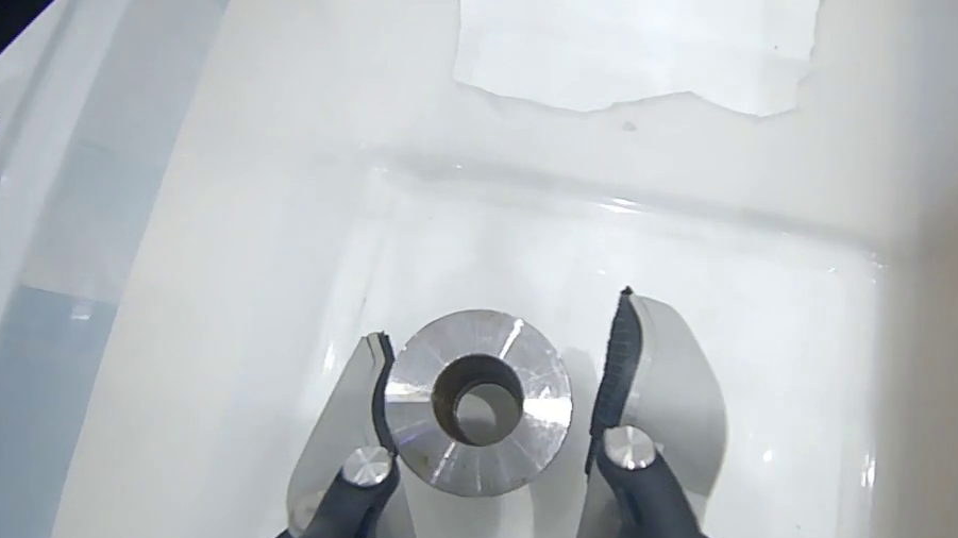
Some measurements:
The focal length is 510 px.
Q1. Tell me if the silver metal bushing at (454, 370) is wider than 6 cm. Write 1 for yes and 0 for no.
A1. 0

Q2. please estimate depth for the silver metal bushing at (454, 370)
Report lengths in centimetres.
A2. Looks like 10.7 cm.

